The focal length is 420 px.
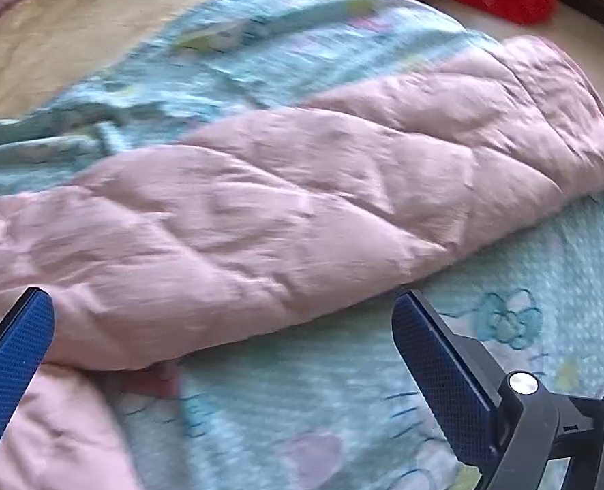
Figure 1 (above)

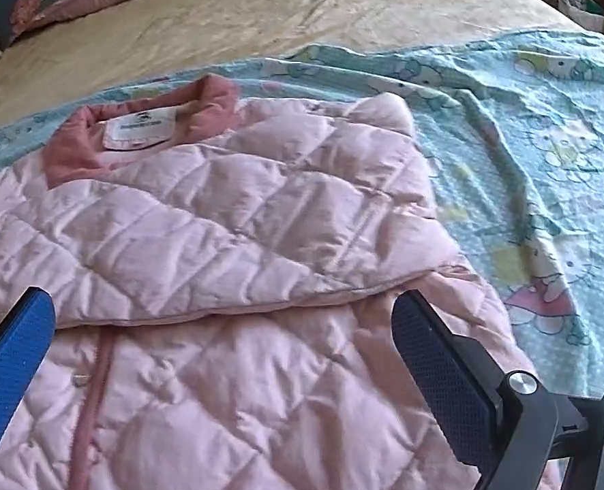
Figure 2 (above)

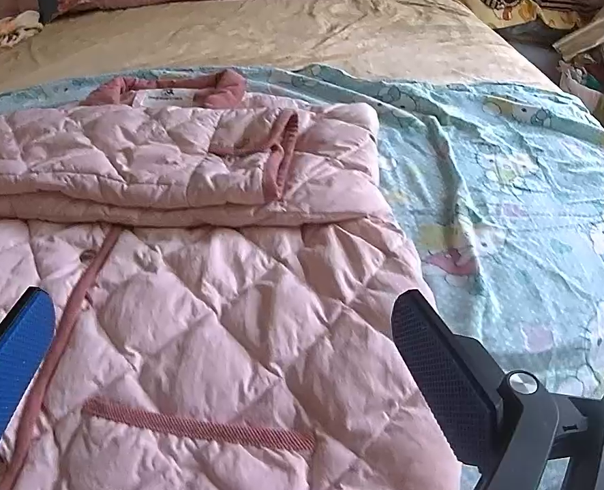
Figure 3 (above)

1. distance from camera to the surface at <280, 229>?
Depth: 0.358 metres.
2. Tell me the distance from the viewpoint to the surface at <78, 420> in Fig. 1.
The camera is 0.211 metres from the surface at <78, 420> in Fig. 1.
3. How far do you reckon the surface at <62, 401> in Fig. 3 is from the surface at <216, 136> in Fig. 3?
Around 0.294 metres, point to point.
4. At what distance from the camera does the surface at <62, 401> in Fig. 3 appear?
Close to 0.227 metres.
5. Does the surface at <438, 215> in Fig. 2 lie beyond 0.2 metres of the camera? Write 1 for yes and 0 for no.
1
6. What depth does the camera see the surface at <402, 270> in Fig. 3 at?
The depth is 0.319 metres.
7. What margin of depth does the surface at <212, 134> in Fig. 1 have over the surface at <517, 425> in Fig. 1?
Roughly 0.233 metres.
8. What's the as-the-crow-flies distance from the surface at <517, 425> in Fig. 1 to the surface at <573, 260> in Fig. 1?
They're about 0.227 metres apart.
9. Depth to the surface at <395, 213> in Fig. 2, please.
Somewhere near 0.282 metres.
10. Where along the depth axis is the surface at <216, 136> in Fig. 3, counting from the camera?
Close to 0.411 metres.
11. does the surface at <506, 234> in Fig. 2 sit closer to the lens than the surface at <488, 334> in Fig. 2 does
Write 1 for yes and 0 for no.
0
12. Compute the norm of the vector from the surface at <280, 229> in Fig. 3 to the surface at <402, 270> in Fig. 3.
It's about 0.111 metres.
